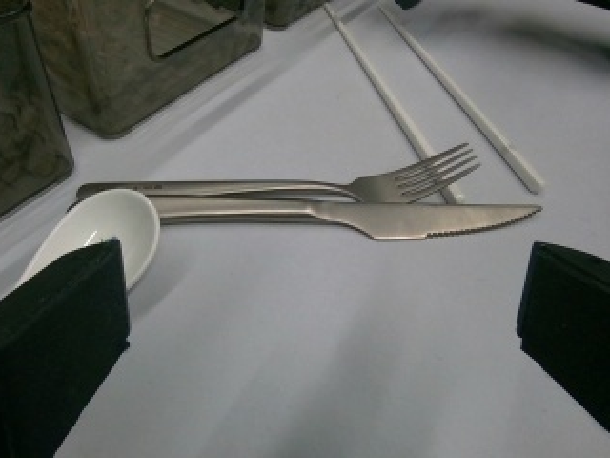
Question: Distance from the white spoon located at <96, 229> to the spot at pixel <406, 247> (cm)? Digits only.
Answer: 13.8

Question: Between the steel fork located at <264, 187> and the knife located at <359, 216>, what's the distance (cm)? Digits only.
Answer: 4.9

Question: what is distance of the white spoon located at <96, 229> to the camera
[cm] Digits only.
Answer: 16.5

Question: What depth would a depth sensor at the camera report for the steel fork located at <264, 187> (cm)? Digits only.
Answer: 20.6

Question: What is the distance between the camera and the knife located at <359, 216> (cm)? Digits only.
Answer: 20.4

Question: Do you think the spot at pixel <536, 416> or the spot at pixel <549, 168> is closer to the camera?
Answer: spot at pixel <536, 416>

Question: If I'm looking through this camera, how far away is the spot at pixel <544, 52> (cm)? Digits only.
Answer: 36.8

Question: Tell me the depth offset from the spot at pixel <121, 365> to the spot at pixel <406, 247>. [cm] Digits only.
Answer: 5.7

